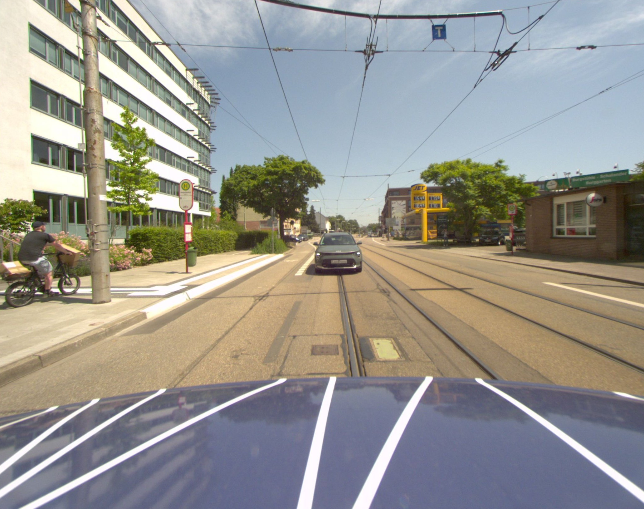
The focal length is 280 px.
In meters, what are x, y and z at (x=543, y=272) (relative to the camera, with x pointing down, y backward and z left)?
(0.74, -11.46, -9.19)

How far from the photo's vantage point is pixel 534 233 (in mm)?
16854

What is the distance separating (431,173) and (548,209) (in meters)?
15.3

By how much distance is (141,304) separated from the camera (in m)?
6.94

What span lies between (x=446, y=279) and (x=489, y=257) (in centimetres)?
1071

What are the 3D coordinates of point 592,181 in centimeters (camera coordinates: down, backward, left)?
(-371, -1367, -1376)

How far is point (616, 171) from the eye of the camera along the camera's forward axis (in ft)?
41.1

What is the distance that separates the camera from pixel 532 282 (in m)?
9.51

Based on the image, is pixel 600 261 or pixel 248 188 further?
pixel 248 188

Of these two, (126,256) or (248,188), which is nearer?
(126,256)

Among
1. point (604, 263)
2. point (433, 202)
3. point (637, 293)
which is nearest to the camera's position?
point (637, 293)

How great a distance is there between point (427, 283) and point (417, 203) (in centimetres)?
3047

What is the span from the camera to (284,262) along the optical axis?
680 inches

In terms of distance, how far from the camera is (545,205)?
1581cm

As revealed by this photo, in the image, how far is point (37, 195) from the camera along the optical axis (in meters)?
16.5

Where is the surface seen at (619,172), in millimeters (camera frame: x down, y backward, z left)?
(-3851, -12590, -14011)

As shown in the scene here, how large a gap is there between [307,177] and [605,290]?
22.2 metres

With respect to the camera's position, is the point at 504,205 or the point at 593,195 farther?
the point at 504,205

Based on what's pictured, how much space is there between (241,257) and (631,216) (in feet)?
66.6

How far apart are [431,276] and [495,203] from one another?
2426 cm

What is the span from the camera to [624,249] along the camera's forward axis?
1185 cm

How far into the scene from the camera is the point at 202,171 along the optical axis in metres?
36.6

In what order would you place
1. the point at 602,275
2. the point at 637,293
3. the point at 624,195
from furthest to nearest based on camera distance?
1. the point at 624,195
2. the point at 602,275
3. the point at 637,293
